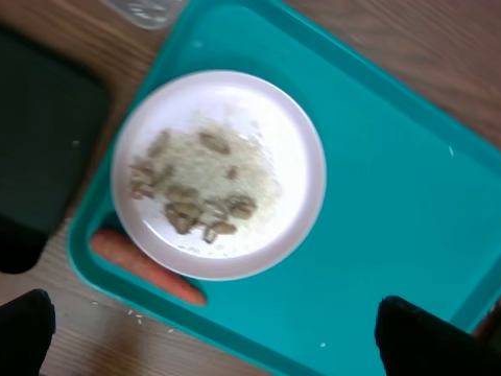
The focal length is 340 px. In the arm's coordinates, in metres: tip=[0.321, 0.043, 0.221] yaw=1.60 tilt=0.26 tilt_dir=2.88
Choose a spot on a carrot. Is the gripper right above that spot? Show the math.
Carrot: at (118, 251)
Spot straight below the gripper: (196, 179)
Offset right in the picture ≈ -0.070 m
Offset up in the picture ≈ -0.062 m
Picture right, in the arm's axes = (cos(yaw), sin(yaw)) = (cos(1.60), sin(1.60)) = (-0.029, 1.000)
Picture up, in the arm's axes = (-sin(yaw), cos(yaw)) = (-1.000, -0.029)
Move = offset right · picture right + offset up · picture up = -0.070 · (-0.029, 1.000) + (-0.062) · (-1.000, -0.029) = (0.064, -0.068) m
New position = tip + move = (0.321, 0.043) + (0.064, -0.068) = (0.385, -0.025) m
Distance to move = √(0.064² + (-0.068)²) = 0.093 m
Lined up (within 0.02 m)? 0.093 ≥ 0.02, so no
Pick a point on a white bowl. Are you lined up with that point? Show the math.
White bowl: at (228, 97)
Spot straight below the gripper: (196, 179)
Offset right in the picture ≈ 0.027 m
Offset up in the picture ≈ 0.070 m
Picture right, in the arm's axes = (cos(yaw), sin(yaw)) = (cos(1.60), sin(1.60)) = (-0.029, 1.000)
Picture up, in the arm's axes = (-sin(yaw), cos(yaw)) = (-1.000, -0.029)
Move = offset right · picture right + offset up · picture up = 0.027 · (-0.029, 1.000) + 0.070 · (-1.000, -0.029) = (-0.071, 0.025) m
New position = tip + move = (0.321, 0.043) + (-0.071, 0.025) = (0.250, 0.068) m
Distance to move = √((-0.071)² + 0.025²) = 0.075 m
Lined up (within 0.02 m)? 0.075 ≥ 0.02, so no
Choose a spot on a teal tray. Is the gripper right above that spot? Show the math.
Teal tray: at (427, 235)
Spot straight below the gripper: (196, 179)
Offset right in the picture ≈ 0.233 m
Offset up in the picture ≈ -0.062 m
Picture right, in the arm's axes = (cos(yaw), sin(yaw)) = (cos(1.60), sin(1.60)) = (-0.029, 1.000)
Picture up, in the arm's axes = (-sin(yaw), cos(yaw)) = (-1.000, -0.029)
Move = offset right · picture right + offset up · picture up = 0.233 · (-0.029, 1.000) + (-0.062) · (-1.000, -0.029) = (0.055, 0.235) m
New position = tip + move = (0.321, 0.043) + (0.055, 0.235) = (0.376, 0.278) m
Distance to move = √(0.055² + 0.235²) = 0.241 m
Lined up (within 0.02 m)? 0.241 ≥ 0.02, so no
